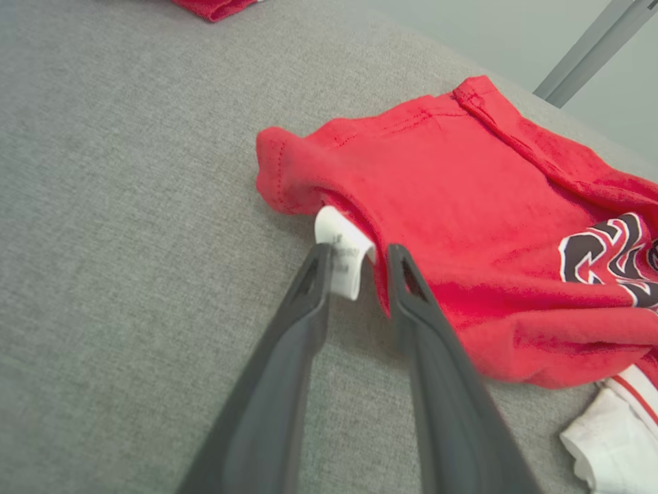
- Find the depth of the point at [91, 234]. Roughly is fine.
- around 141 millimetres
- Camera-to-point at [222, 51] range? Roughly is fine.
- around 217 millimetres
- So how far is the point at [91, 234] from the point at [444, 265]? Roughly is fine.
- around 154 millimetres
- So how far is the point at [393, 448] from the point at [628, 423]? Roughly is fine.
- around 124 millimetres
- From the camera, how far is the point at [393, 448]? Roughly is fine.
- around 138 millimetres
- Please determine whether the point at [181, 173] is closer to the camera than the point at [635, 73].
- yes
